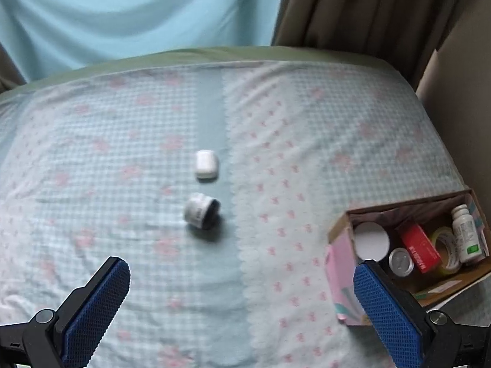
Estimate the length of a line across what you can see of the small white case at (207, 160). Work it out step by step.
Actual size ~ 6.1 cm
Edges: (206, 181), (208, 149)
Size in pixels = sqrt((208 - 206)**2 + (181 - 149)**2) = 32 px
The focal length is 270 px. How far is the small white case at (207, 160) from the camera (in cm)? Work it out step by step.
Depth = focal length * actual size / size in pixels = 270 * 6.1 / 32 = 51.5 cm
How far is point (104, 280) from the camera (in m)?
0.089
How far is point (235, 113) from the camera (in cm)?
58.4
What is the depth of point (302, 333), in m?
0.370
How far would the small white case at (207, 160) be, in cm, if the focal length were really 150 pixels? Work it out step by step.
Depth = focal length * actual size / size in pixels = 150 * 6.1 / 32 = 28.6 cm
